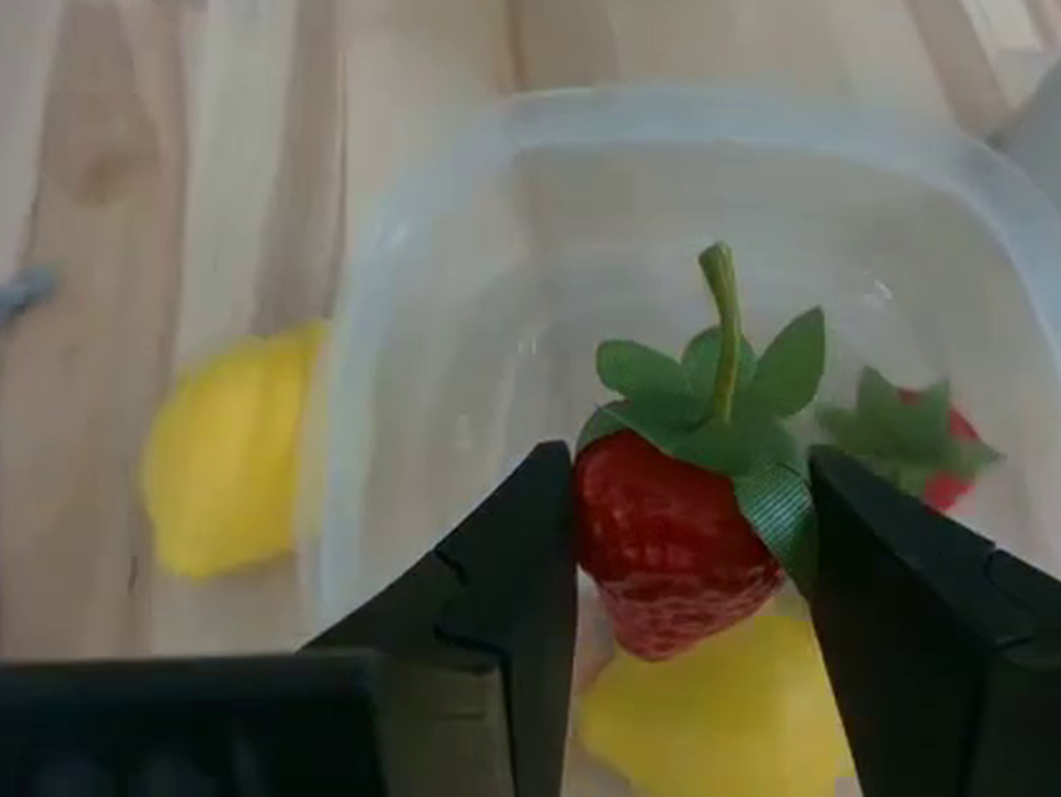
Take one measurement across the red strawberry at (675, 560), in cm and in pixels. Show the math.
Actual span ≈ 2.9 cm
Edges: (608, 434), (713, 632)
Span in the image = √((713 - 608)² + (632 - 434)²) = 224 px
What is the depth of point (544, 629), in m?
0.070
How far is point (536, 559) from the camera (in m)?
0.072
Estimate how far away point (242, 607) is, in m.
0.185
